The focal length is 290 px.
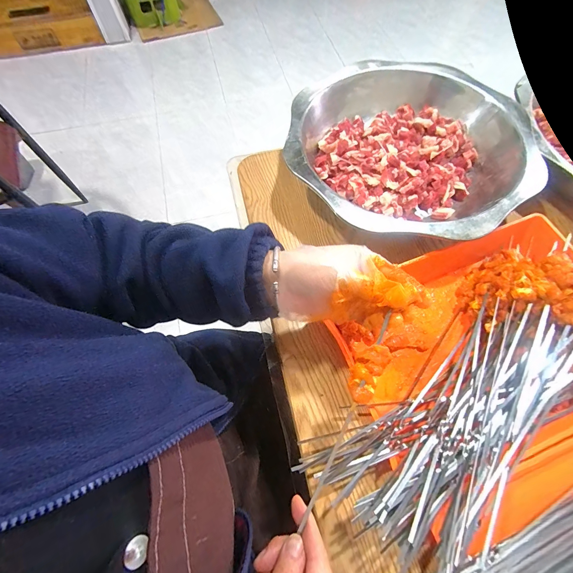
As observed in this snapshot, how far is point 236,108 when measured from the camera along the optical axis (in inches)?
65.86

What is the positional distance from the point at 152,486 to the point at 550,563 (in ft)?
1.204

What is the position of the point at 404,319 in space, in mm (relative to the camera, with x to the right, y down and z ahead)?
(107, 30, 261)

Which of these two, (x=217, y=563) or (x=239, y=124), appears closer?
(x=217, y=563)

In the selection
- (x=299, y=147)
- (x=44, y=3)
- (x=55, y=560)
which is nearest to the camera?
(x=55, y=560)

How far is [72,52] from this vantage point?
1.915 m

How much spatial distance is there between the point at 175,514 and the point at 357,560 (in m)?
0.218

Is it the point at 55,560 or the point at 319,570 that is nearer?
the point at 55,560

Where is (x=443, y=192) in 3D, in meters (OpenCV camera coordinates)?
(0.243, -0.145, 0.448)

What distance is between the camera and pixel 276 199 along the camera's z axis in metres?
0.479

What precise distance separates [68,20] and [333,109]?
2.441 m

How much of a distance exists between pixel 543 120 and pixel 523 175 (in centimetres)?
24.2

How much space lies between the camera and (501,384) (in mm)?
314

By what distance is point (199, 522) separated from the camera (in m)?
0.208

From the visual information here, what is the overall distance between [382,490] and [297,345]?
17.5 centimetres

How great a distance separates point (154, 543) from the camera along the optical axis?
0.583ft

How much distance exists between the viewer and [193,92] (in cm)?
173.7

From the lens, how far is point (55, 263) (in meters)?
0.239

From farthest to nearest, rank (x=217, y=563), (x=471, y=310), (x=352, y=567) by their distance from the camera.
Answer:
(x=471, y=310)
(x=352, y=567)
(x=217, y=563)

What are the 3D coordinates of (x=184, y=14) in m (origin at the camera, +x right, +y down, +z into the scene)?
(-0.706, -1.881, 2.000)

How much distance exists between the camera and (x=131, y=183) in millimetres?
1428

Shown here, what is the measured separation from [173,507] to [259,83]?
6.596 ft

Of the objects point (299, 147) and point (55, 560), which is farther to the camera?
point (299, 147)
